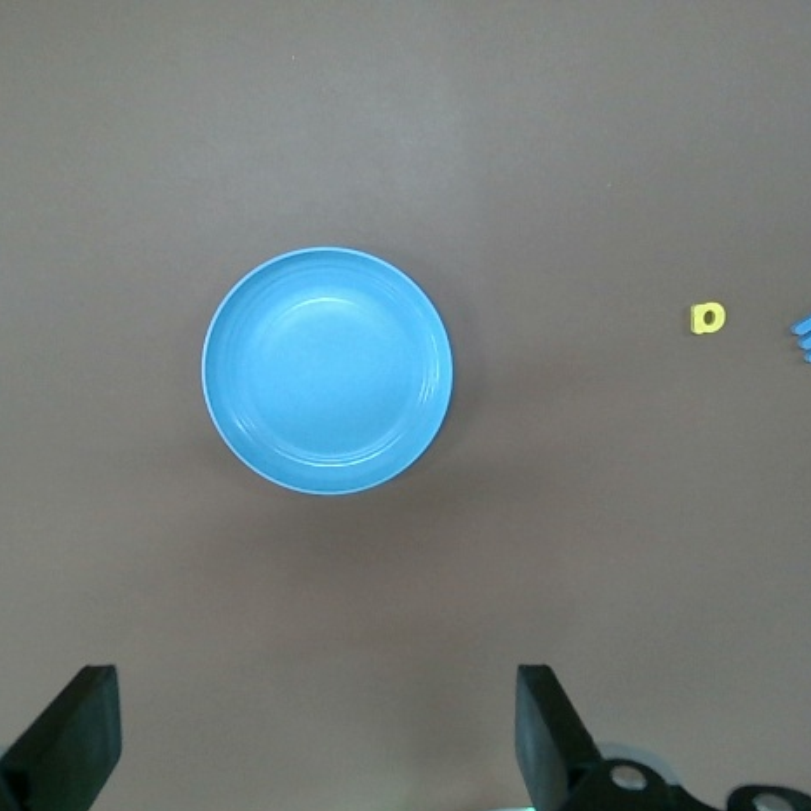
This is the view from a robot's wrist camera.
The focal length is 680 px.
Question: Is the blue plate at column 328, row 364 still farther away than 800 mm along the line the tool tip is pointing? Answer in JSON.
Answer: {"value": false}

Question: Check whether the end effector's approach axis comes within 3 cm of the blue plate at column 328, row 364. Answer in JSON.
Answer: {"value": false}

